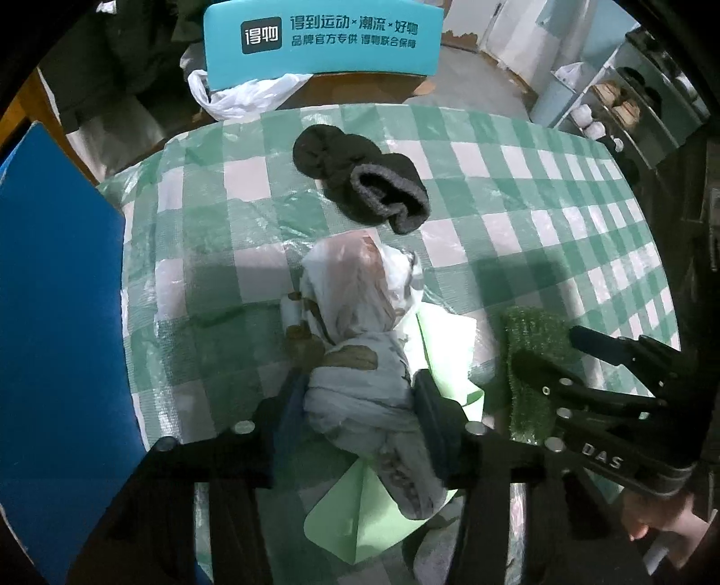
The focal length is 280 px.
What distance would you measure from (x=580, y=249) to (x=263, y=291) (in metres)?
0.29

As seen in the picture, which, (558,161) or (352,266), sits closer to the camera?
(352,266)

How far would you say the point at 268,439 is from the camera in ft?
0.23

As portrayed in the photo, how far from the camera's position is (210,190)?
0.15m

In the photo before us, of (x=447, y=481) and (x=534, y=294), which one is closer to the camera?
(x=447, y=481)

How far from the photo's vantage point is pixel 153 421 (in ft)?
0.36

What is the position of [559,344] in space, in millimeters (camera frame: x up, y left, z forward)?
(-31, -151, 166)

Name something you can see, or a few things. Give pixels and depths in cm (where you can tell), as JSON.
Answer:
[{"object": "blue board", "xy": [59, 315]}, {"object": "dark grey knit hat", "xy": [360, 173], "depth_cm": 12.4}, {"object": "light green paper sheet", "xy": [443, 341], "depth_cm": 15.8}, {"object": "white plastic bag", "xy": [243, 94], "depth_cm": 25.9}, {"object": "green cloth", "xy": [531, 332], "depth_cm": 16.5}]

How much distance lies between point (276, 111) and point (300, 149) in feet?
0.15

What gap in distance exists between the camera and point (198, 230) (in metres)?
0.14

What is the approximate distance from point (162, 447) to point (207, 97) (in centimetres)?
40.3

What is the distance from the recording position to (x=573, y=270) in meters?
0.20

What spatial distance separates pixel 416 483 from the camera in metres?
0.09

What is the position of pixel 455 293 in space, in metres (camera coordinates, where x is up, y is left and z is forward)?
(0.006, -0.063, 0.172)

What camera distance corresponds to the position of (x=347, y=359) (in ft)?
0.37

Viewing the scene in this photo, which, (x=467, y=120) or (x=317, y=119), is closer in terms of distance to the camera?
(x=317, y=119)

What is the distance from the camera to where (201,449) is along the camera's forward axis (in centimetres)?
6.5

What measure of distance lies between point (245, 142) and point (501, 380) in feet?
0.78
